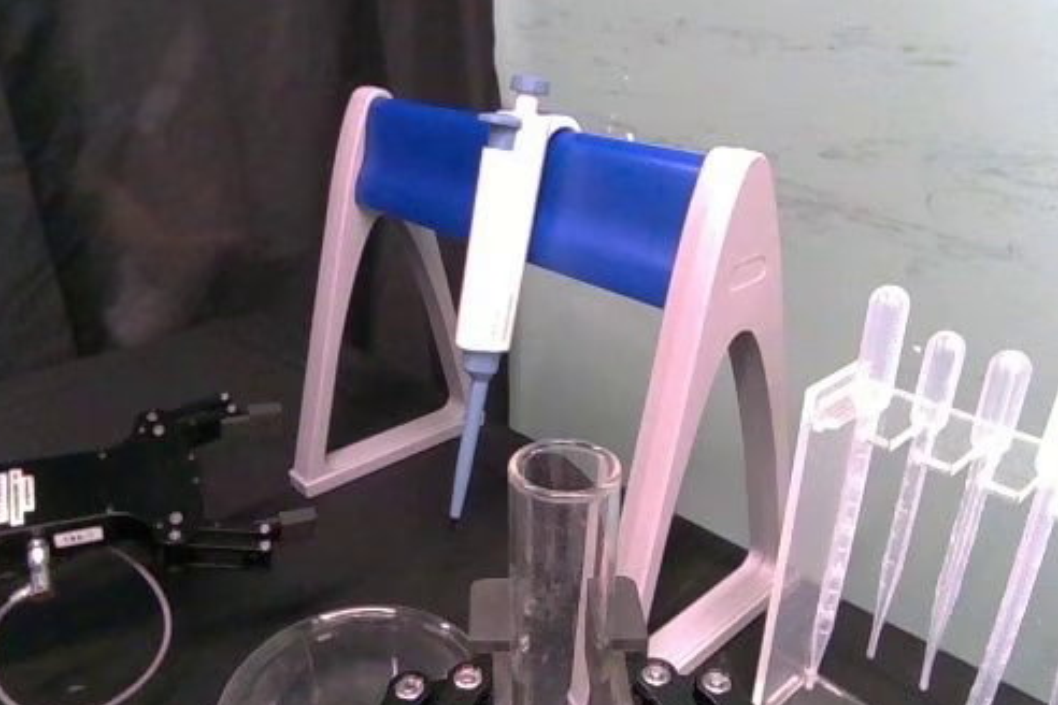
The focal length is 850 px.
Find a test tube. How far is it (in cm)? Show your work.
Position in the image: (564, 480)
Endpoints: (512, 610), (607, 610)
Size in pixels = 607 − 512 = 95 px
Physical size ≈ 1.6 cm
Distance from the camera = focal length × physical size / size in pixels = 850 × 1.6 / 95 = 14.3 cm
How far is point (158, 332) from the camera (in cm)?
85.2
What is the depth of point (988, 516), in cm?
71.8
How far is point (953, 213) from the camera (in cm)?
66.5
